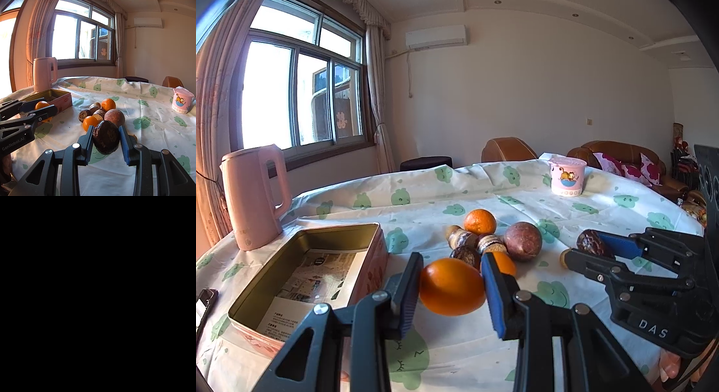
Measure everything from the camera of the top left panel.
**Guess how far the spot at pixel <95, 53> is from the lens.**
184.8 cm.

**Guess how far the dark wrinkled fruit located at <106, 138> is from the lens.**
9.1 cm.

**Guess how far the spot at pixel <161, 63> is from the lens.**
182.2 cm.

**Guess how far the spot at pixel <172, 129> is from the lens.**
18.1 cm.

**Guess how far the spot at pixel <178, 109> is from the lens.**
26.1 cm.

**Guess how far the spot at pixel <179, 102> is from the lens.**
25.5 cm.

